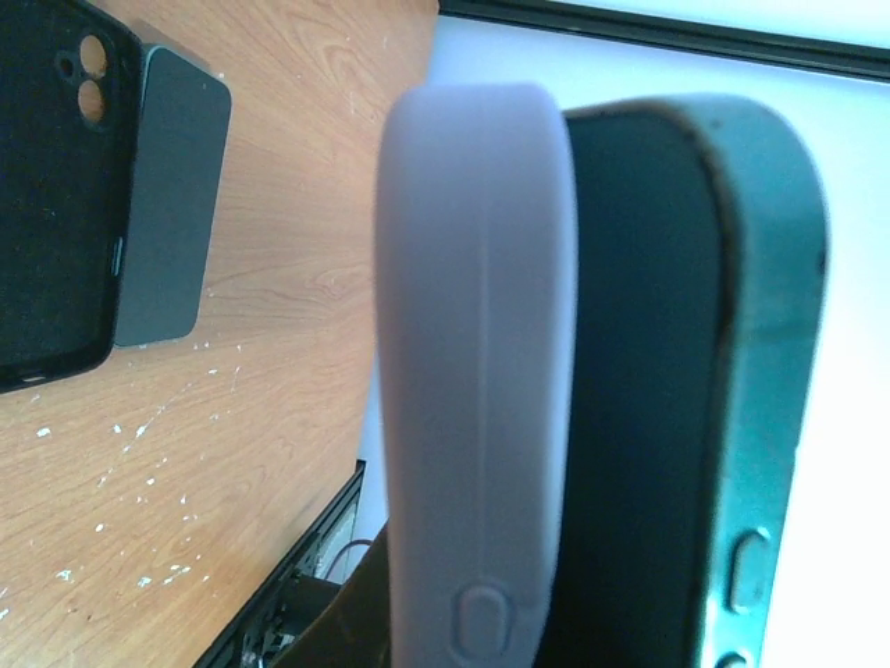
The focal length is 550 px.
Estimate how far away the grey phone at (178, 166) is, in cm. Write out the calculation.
True size: about 14.6 cm
Endpoints: (160, 341), (190, 62)
Apparent size = sqrt((190 - 160)^2 + (341 - 62)^2) = 281 px
Depth = focal length * true size / apparent size = 550 * 14.6 / 281 = 28.6 cm
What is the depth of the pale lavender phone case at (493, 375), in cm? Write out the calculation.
True size: about 1.9 cm
Endpoints: (381, 375), (570, 375)
Apparent size = 570 - 381 = 189 px
Depth = focal length * true size / apparent size = 550 * 1.9 / 189 = 5.5 cm
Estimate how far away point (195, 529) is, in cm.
39.8
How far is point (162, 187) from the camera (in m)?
0.270
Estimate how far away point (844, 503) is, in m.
0.786
